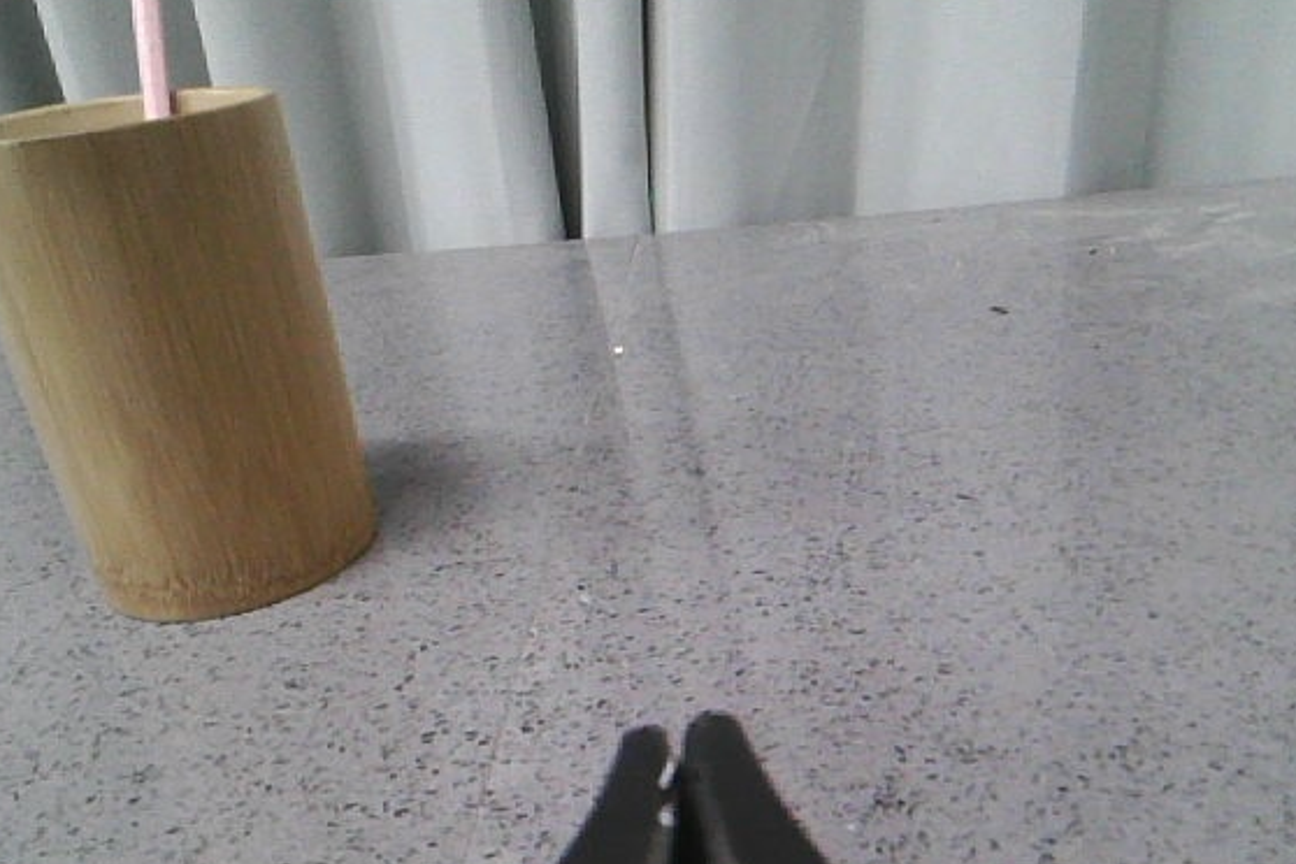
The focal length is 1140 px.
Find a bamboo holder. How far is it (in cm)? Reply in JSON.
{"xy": [159, 349], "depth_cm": 27.7}
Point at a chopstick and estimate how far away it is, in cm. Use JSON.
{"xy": [149, 33], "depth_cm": 30.6}
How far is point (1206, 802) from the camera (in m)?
0.216
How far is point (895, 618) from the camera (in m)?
0.281
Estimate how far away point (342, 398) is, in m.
0.325
